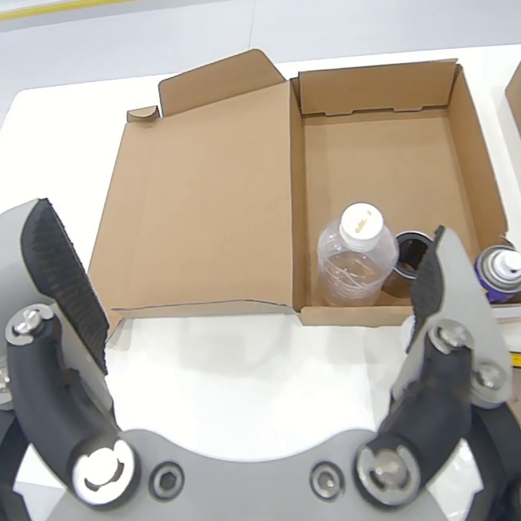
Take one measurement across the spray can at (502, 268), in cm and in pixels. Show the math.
Real size ≈ 4.7 cm
Edges: (492, 246), (515, 296)
Apparent size = √((515 − 492)² + (296 − 246)²) = 55 px
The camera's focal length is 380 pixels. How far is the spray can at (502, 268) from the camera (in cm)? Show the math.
Distance = focal length × real size ÷ apparent size = 380 × 4.7 ÷ 55 = 32.5 cm
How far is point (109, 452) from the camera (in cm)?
6.1
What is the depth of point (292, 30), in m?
1.87
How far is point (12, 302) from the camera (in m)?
0.09
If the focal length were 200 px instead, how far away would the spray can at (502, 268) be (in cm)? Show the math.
Distance = focal length × real size ÷ apparent size = 200 × 4.7 ÷ 55 = 17.1 cm
